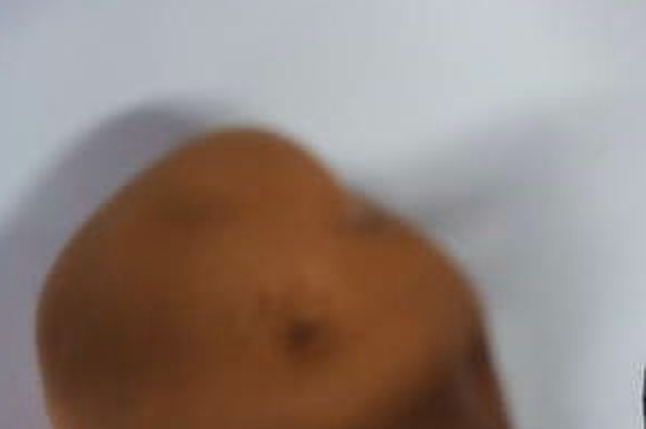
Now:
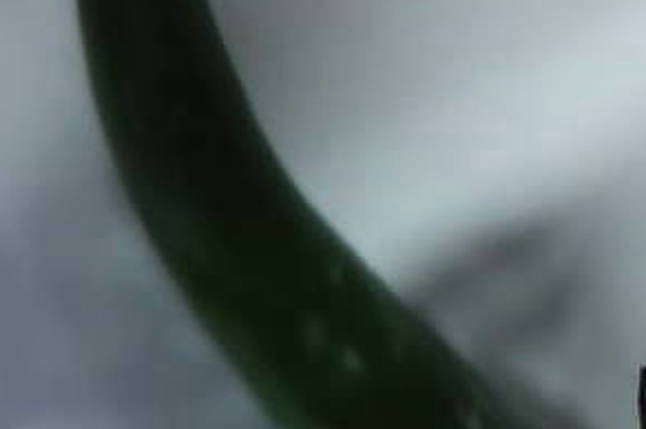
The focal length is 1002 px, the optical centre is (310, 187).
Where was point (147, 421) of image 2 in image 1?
out of view
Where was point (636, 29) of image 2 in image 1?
out of view
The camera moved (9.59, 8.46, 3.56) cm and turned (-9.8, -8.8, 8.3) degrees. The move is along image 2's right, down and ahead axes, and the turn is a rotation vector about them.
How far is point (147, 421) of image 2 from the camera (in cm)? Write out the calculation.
Same point in image 1: out of view, so can't triangulate
Depth ≈ 15.8 cm
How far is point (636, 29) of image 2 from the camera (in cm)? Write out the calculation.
Same point in image 1: out of view, so can't triangulate
Depth ≈ 16.6 cm
